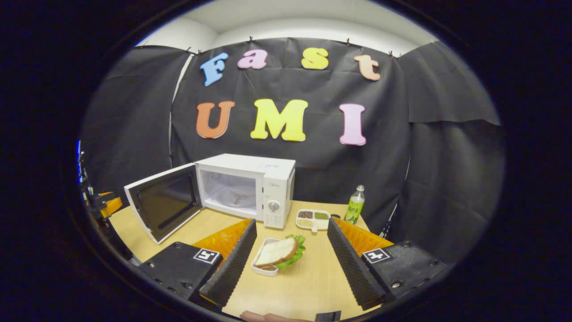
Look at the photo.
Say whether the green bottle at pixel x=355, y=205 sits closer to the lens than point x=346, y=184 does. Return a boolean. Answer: true
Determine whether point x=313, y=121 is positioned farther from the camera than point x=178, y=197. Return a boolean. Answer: true
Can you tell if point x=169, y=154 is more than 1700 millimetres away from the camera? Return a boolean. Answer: false
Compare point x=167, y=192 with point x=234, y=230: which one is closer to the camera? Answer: point x=234, y=230
